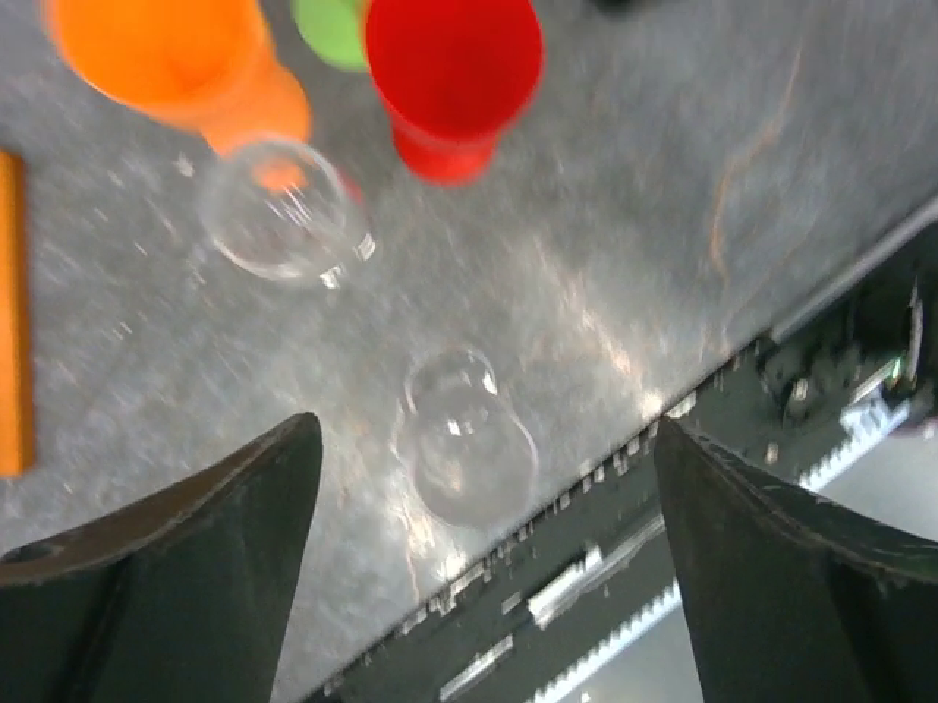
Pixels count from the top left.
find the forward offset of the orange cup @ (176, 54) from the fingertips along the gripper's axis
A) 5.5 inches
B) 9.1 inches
B) 9.1 inches

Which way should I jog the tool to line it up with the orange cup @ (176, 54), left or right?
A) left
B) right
A) left

